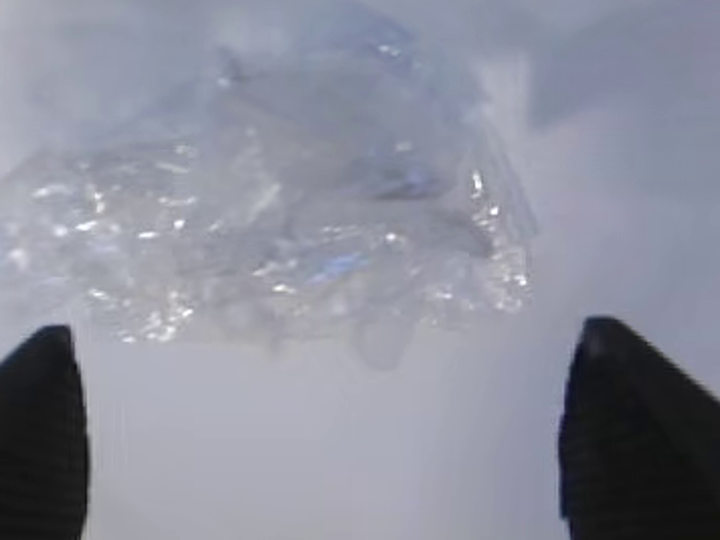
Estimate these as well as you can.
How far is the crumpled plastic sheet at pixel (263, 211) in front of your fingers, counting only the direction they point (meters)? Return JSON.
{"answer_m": 0.060}

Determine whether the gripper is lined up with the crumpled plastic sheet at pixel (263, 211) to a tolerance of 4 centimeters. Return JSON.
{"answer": true}

